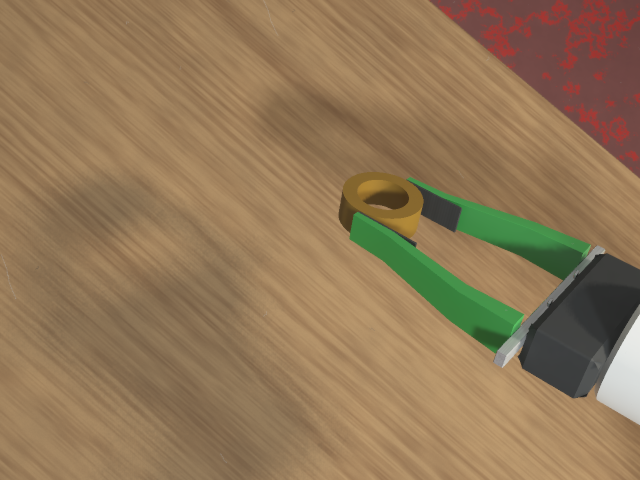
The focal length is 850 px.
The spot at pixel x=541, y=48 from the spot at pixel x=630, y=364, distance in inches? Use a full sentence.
The estimated distance from the spot at pixel x=630, y=364 to the spot at pixel x=541, y=48 is 59.5 inches.
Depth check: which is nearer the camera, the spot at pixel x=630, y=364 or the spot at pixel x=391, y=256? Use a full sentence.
Weighing the spot at pixel x=630, y=364 against the spot at pixel x=391, y=256 for camera distance, the nearer is the spot at pixel x=630, y=364.
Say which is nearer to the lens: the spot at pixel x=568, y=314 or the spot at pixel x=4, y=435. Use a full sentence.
Depth-wise, of the spot at pixel x=568, y=314 and the spot at pixel x=4, y=435, the nearer is the spot at pixel x=568, y=314.
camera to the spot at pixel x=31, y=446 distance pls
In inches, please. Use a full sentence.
The spot at pixel x=31, y=446 appears at a camera distance of 24.7 inches.
